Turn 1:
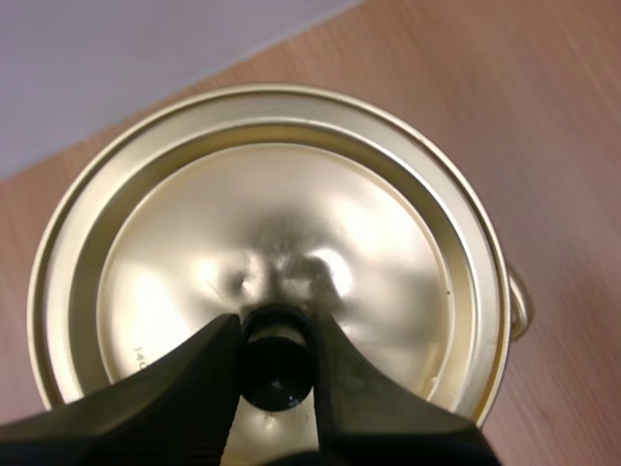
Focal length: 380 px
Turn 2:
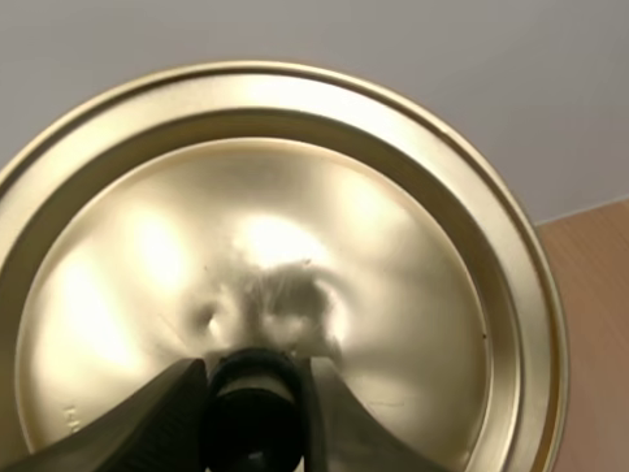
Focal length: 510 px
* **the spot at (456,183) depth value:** 15.2 centimeters.
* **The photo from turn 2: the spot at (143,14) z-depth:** 22.2 centimeters.
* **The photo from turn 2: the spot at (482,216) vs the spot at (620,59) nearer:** The spot at (482,216).
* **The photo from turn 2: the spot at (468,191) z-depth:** 15.2 centimeters.
